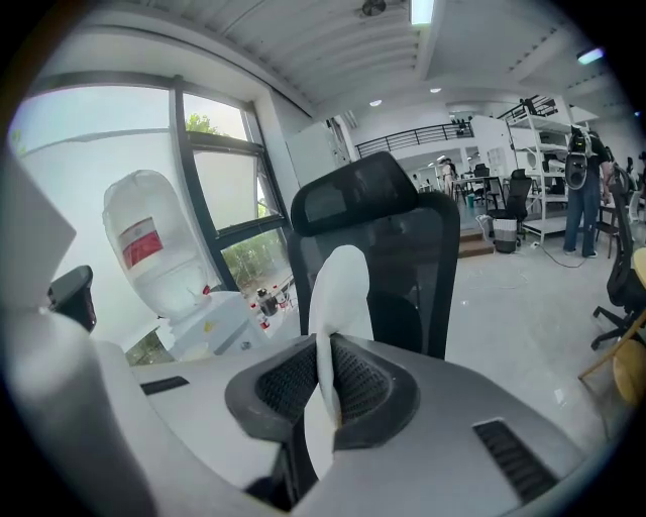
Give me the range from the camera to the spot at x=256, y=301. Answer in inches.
43.7 in
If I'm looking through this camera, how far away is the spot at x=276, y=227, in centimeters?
156.3 cm
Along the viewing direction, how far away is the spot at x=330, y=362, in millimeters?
97 mm
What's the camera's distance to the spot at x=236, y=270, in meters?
1.228 m
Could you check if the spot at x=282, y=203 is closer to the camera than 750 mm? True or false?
false
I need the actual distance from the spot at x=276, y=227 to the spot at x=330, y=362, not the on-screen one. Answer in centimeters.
161.5 cm
